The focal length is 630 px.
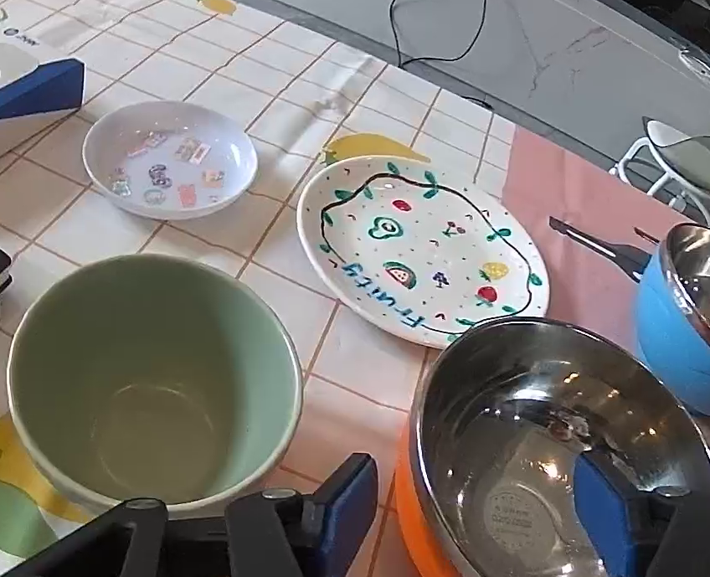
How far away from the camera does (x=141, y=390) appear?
8.78 inches

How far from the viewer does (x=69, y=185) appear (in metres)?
0.30

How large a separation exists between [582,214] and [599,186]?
0.187ft

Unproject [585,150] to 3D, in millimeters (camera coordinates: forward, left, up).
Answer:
(1421, -550, 343)

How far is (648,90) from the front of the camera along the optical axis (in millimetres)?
1311

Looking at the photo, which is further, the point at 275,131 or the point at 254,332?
the point at 275,131

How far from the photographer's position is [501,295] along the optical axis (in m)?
0.33

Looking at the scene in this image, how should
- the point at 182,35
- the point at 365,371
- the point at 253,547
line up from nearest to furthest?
the point at 253,547 → the point at 365,371 → the point at 182,35

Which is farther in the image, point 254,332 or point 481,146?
point 481,146

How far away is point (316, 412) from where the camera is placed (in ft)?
0.83

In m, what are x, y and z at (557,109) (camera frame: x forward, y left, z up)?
(1.415, -0.476, 0.440)

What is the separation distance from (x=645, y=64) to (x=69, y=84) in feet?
4.37

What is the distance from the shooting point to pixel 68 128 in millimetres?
324

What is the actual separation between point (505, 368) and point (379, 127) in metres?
0.24

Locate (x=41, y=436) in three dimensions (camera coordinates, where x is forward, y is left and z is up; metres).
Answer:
(0.170, 0.098, -0.043)

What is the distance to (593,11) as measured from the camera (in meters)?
1.32

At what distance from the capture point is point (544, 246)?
0.38 metres

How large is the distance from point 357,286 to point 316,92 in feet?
0.60

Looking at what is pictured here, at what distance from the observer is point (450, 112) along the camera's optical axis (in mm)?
468

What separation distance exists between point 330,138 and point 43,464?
0.28m

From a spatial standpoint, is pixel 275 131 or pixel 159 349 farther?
pixel 275 131

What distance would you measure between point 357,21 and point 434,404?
55.42 inches

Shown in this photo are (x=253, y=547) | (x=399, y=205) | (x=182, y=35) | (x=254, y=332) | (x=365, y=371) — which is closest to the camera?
(x=253, y=547)
